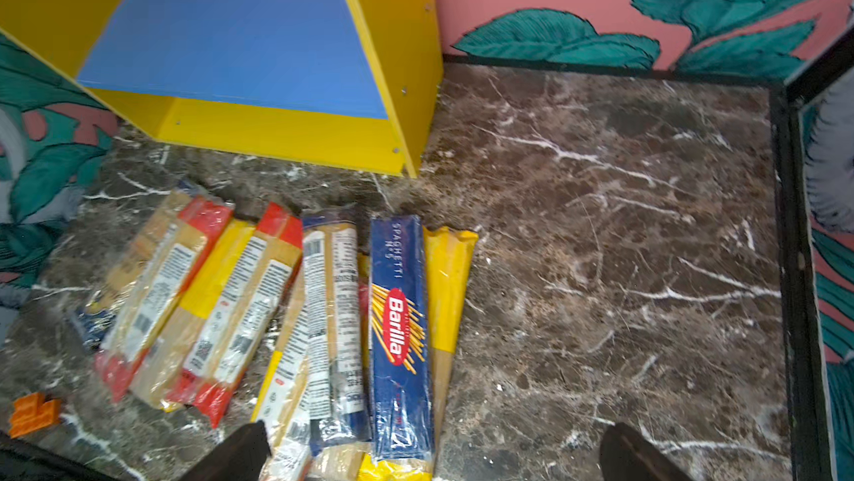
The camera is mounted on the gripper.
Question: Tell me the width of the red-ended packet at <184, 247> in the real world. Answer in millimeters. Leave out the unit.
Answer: 68

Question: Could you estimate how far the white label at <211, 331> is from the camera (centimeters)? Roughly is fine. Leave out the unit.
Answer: 47

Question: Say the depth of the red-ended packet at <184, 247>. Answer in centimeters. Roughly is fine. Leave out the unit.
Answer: 49

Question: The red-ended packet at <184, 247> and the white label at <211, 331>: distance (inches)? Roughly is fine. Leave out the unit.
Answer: 5

